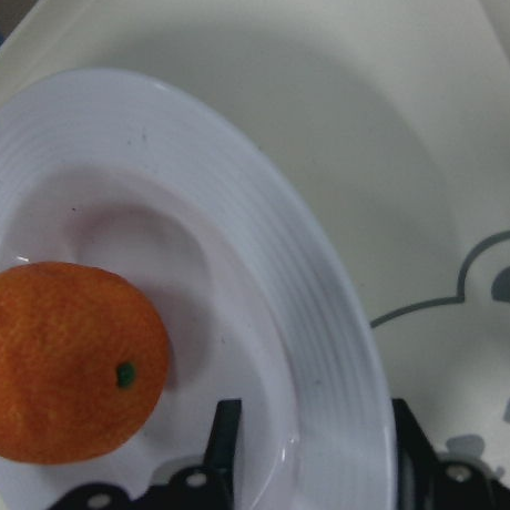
Q: What lateral and vertical jog brings the TCP onto the line toward the orange? Answer in m.
A: left: 0.079, up: 0.021
Q: how far till the fingertips are even with the white round plate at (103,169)
Answer in m.
A: 0.022
Q: Is the white round plate left or right of the gripper, and by how much? Answer in m.
A: left: 0.069
Q: The white round plate relative to the end effector axis, up/down, as seen from the wrist camera? Answer in m.
A: up: 0.083
